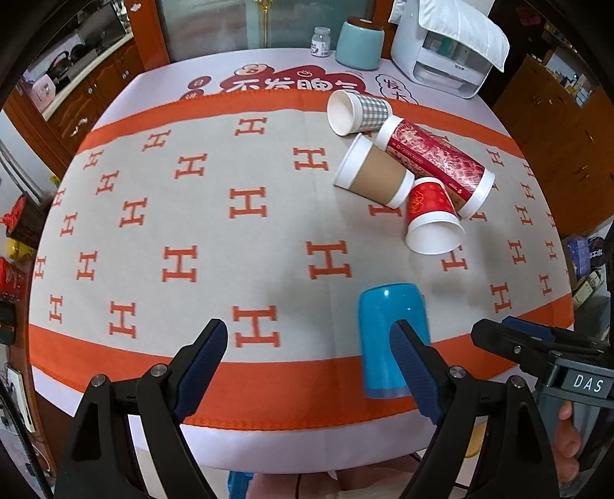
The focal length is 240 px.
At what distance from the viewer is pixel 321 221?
286mm

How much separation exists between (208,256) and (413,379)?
24.5 centimetres

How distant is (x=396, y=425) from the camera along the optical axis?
0.210 meters

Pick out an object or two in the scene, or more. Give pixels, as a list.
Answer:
- white appliance [445, 50]
- glossy blue cup [384, 329]

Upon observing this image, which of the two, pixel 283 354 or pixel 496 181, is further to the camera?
pixel 496 181

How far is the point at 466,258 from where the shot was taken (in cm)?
28.5

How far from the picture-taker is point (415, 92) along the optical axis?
0.429 meters

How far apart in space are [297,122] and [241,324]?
320 mm

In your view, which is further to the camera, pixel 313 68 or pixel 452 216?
pixel 313 68

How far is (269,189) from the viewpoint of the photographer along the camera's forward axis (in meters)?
0.296

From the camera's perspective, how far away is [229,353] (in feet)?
0.748

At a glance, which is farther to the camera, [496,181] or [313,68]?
[313,68]

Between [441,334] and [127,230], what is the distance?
0.441m

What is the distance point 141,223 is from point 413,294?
35.0 cm

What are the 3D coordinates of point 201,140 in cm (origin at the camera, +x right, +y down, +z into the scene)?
(-16.9, -19.5, 32.1)

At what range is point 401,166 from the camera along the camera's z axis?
0.839 feet

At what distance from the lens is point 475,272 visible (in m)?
0.279

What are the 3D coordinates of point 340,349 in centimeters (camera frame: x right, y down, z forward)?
(3.7, 9.4, 23.9)
